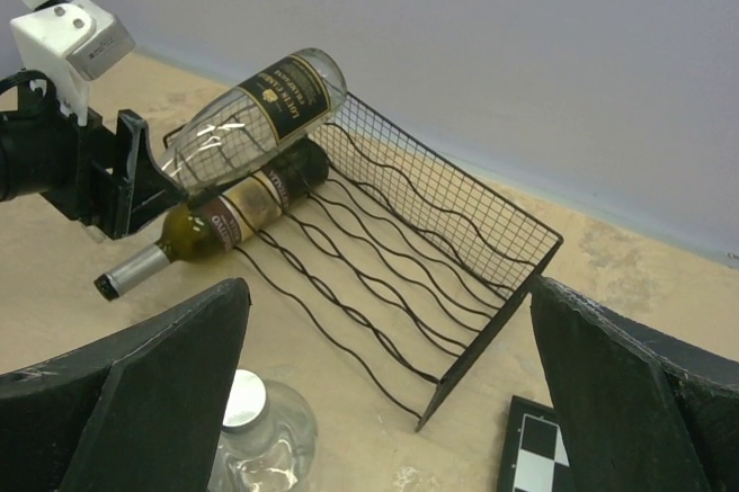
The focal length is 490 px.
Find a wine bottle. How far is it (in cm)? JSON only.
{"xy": [208, 224], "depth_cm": 53.0}
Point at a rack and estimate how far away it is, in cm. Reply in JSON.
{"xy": [411, 230], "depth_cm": 64.8}
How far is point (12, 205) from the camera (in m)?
0.599
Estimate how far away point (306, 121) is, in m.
0.525
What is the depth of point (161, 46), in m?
0.800
